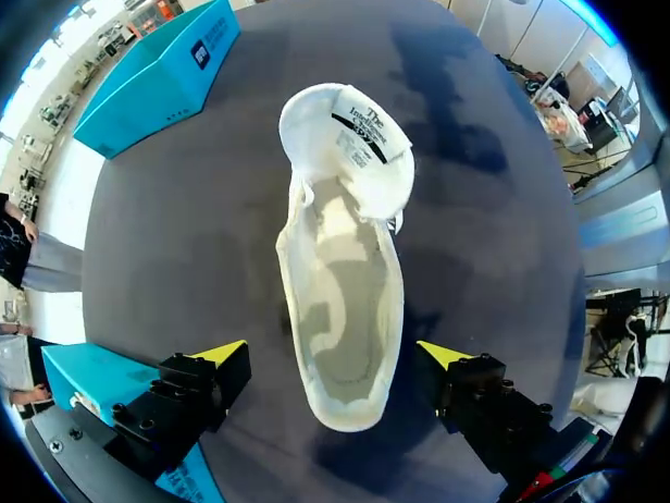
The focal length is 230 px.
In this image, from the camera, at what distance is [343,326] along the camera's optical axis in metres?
0.222

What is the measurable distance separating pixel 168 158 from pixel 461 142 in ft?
1.465

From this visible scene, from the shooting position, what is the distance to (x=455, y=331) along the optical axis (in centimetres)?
21.8

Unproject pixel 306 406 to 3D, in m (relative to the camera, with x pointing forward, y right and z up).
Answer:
(0.211, -0.032, -0.171)

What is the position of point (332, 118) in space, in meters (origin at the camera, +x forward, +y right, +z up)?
(0.095, -0.001, 0.063)

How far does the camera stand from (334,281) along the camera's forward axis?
230 millimetres

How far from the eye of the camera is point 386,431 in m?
0.201

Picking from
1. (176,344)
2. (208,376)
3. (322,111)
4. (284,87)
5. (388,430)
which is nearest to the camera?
(208,376)

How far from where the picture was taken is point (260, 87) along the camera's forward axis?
0.293 meters

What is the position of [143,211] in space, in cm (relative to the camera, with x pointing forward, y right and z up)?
(26.6, -30.3, 6.6)

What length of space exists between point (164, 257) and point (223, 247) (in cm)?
10.1

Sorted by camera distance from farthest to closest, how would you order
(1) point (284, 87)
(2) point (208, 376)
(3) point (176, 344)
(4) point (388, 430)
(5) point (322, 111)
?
(1) point (284, 87)
(3) point (176, 344)
(4) point (388, 430)
(5) point (322, 111)
(2) point (208, 376)

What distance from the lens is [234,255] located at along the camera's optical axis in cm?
24.5

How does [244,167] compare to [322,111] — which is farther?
[244,167]

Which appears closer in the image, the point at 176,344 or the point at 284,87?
the point at 176,344

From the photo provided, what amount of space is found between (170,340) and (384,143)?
0.322 m

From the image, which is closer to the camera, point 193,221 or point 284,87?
point 193,221

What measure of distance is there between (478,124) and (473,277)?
0.234 meters

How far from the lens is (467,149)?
0.255m

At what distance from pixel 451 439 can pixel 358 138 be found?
0.336m

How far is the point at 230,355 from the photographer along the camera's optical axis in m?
0.081

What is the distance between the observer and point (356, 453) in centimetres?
19.6

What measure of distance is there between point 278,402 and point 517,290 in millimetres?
317
